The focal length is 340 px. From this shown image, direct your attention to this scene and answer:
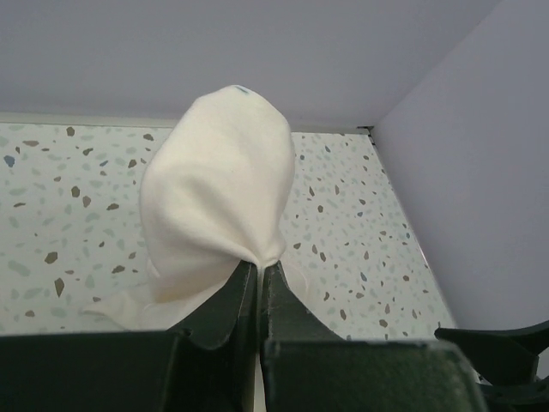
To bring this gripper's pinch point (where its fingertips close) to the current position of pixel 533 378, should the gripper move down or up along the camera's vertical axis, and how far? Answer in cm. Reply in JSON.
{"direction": "down", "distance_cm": 14.2}

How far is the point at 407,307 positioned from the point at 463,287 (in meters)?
0.172

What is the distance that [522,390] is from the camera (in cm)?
25.1

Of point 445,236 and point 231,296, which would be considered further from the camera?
point 445,236

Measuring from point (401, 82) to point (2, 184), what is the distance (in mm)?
835

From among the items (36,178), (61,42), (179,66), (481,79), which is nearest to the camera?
(61,42)

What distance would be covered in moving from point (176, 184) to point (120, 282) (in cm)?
43.1

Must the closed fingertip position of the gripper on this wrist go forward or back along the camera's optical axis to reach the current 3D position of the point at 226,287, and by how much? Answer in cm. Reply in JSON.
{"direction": "back", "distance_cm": 4.4}

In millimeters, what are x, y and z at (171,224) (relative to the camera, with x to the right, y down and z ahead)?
(-46, 7, 143)

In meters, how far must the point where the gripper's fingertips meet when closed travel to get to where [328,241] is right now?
0.580

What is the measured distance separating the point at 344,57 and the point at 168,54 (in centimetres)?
34.6

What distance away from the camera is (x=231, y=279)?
0.113 meters

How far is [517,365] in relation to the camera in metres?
0.335

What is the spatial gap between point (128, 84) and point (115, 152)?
4.74 inches

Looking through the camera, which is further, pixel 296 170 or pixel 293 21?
pixel 296 170

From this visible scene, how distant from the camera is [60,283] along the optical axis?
0.470 meters

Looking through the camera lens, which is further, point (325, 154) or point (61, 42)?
point (325, 154)

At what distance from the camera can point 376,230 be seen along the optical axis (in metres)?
0.792

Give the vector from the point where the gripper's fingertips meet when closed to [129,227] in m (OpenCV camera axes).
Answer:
(-0.238, 0.005, 0.399)

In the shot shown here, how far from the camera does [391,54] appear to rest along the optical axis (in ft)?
2.345

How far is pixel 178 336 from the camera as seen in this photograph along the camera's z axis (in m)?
0.037

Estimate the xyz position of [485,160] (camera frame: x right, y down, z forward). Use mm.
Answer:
(453, -108, 732)

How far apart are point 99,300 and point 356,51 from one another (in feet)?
2.110

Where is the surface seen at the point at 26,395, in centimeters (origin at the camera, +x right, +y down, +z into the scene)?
(-2.3, 1.7, 3.0)

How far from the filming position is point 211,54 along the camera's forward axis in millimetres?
571

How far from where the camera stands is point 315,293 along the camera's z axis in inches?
25.36

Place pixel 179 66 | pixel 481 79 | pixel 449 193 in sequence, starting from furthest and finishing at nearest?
pixel 449 193, pixel 481 79, pixel 179 66
